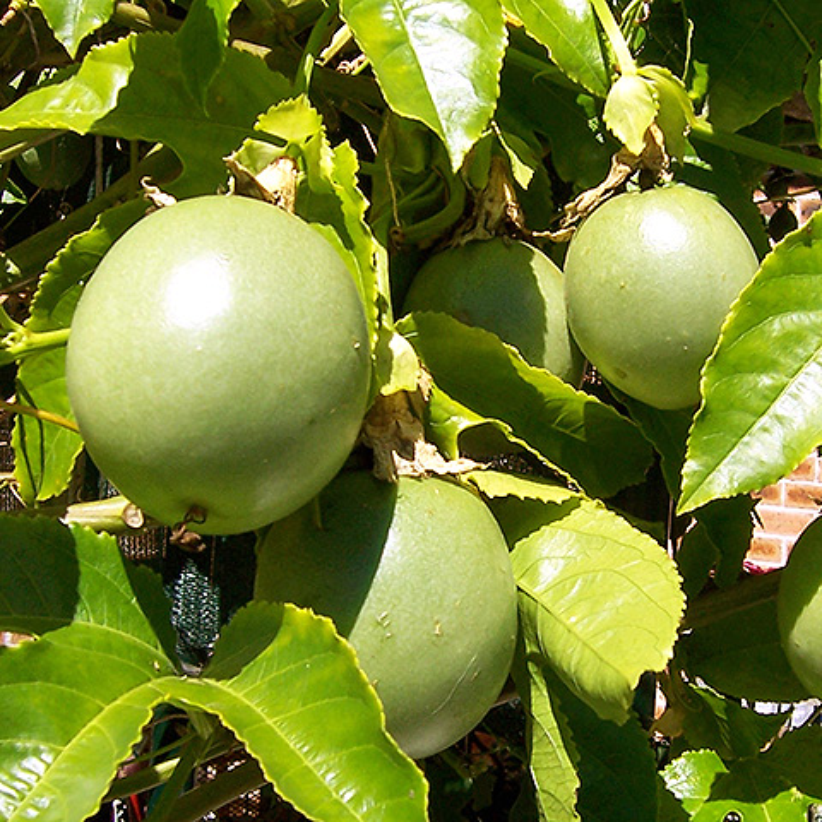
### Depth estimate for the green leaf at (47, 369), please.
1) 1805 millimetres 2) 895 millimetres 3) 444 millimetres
3

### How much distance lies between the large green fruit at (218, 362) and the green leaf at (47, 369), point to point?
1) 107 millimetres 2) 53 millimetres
1

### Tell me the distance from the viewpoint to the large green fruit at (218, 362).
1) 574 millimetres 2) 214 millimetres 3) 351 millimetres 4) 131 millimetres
3

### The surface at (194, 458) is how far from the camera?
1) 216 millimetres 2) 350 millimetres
2

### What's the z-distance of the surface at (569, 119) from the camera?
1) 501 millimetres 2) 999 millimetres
1

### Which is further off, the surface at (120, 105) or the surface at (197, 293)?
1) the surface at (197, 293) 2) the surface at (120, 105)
2

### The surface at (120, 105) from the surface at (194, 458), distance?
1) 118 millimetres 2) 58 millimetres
1

